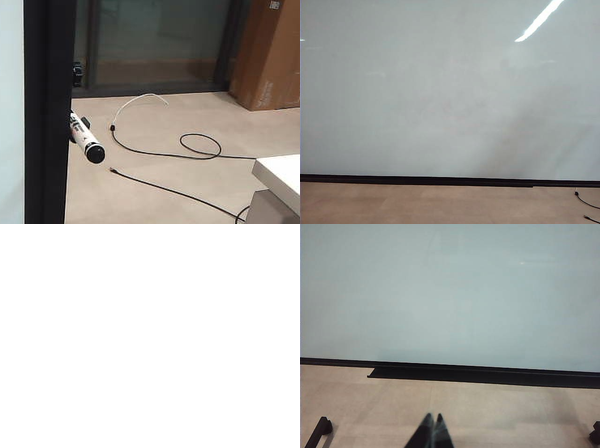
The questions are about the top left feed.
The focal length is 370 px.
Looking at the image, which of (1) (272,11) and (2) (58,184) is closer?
(2) (58,184)

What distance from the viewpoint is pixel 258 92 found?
2.91 metres

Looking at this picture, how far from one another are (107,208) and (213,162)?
766 millimetres

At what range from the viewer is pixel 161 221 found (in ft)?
4.96

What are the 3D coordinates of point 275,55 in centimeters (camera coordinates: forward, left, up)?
(282.7, -91.5, 41.3)

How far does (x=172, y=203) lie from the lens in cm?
164.1

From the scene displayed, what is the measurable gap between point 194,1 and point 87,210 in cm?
185.8

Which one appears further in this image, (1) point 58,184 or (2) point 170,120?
(2) point 170,120

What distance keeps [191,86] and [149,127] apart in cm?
85.2

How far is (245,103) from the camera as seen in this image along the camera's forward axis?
3.02m

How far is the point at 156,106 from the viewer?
2.73 metres

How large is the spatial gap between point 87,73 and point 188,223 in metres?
1.43

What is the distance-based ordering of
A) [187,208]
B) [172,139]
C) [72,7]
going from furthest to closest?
[172,139], [187,208], [72,7]

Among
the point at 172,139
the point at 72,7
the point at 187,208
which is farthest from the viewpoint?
the point at 172,139

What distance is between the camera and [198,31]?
2913 mm

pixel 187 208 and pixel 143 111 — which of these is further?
pixel 143 111

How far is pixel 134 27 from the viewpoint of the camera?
2640 millimetres

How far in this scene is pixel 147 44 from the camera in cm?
274.8

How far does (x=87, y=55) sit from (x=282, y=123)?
150.8cm

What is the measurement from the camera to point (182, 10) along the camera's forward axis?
9.068 feet

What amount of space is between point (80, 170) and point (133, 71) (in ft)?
3.92

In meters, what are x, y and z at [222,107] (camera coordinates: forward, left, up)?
(2.930, -0.562, 0.036)

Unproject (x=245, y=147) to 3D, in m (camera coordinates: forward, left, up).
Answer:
(2.314, -0.584, -0.221)
